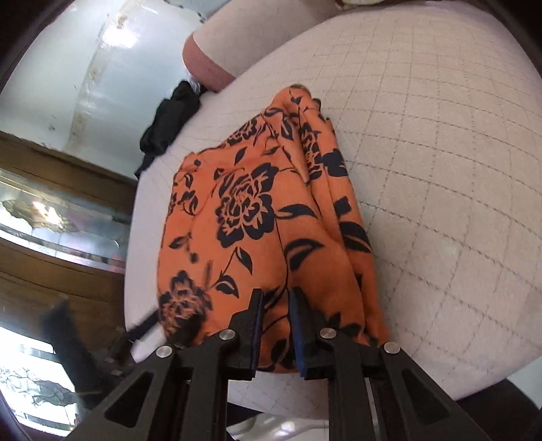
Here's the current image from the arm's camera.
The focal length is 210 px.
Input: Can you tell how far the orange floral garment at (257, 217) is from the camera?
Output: 137 mm
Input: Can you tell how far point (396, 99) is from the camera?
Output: 146 mm
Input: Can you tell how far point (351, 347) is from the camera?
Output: 65 mm
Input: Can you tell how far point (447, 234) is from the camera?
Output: 98 mm
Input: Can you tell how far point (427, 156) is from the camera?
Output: 120 mm
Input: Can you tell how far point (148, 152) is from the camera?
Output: 621 mm
